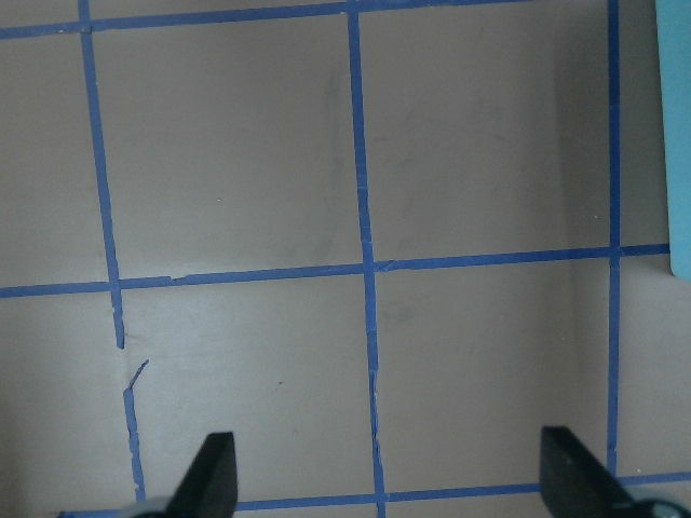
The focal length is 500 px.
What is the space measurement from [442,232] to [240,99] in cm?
22.5

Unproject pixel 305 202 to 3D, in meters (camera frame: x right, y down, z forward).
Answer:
(-0.040, -0.054, 0.475)

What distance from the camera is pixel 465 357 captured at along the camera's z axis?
19.56 inches

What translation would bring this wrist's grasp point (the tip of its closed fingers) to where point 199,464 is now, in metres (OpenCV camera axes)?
(-0.049, -0.007, -0.036)

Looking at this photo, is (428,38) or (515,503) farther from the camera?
(515,503)

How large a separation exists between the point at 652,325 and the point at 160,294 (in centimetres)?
48.3

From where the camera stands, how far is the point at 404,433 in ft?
1.665

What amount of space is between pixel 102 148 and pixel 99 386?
234 millimetres

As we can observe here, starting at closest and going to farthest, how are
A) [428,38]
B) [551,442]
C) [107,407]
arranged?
[551,442] < [428,38] < [107,407]

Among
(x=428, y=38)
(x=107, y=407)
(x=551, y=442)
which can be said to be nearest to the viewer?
(x=551, y=442)

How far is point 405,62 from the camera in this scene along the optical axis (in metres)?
0.458

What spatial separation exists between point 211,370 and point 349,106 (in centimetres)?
28.8

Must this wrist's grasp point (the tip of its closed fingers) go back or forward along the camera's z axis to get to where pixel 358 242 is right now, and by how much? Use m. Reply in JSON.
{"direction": "forward", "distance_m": 0.320}

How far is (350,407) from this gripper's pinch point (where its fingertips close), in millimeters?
355

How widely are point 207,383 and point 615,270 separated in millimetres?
414

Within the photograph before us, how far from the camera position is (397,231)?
0.479 m

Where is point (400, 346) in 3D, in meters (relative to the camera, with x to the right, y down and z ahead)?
(0.051, 0.087, 0.495)

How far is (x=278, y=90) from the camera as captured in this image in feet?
1.512

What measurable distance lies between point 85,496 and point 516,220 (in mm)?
517

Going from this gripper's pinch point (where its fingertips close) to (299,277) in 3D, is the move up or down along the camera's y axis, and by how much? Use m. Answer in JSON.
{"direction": "up", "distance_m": 0.039}

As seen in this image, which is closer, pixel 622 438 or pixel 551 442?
pixel 551 442

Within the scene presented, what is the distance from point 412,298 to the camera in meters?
0.488

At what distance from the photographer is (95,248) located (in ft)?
1.576

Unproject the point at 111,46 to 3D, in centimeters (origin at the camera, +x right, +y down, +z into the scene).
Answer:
(-21.4, -19.3, 45.5)

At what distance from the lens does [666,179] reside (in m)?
0.472

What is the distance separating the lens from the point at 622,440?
0.510 m
